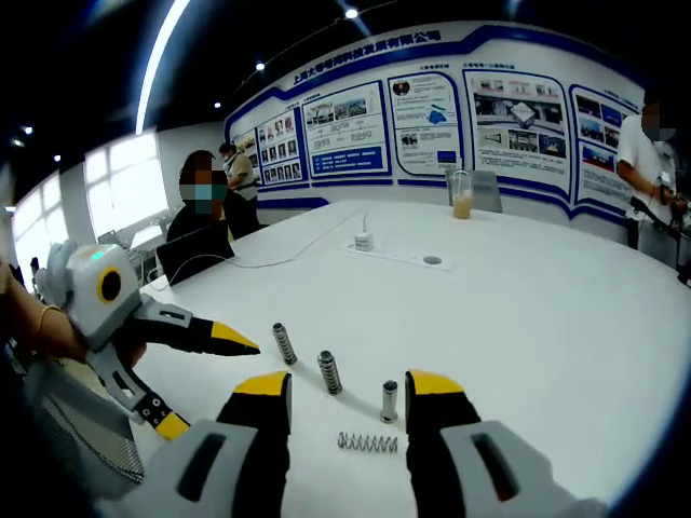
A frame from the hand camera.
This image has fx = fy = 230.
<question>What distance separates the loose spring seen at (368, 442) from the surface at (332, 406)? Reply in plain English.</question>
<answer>~56 mm</answer>
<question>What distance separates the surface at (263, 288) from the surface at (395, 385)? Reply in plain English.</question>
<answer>~351 mm</answer>
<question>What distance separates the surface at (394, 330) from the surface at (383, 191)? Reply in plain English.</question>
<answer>~2289 mm</answer>
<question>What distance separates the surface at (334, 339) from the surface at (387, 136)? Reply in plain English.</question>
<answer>~2280 mm</answer>
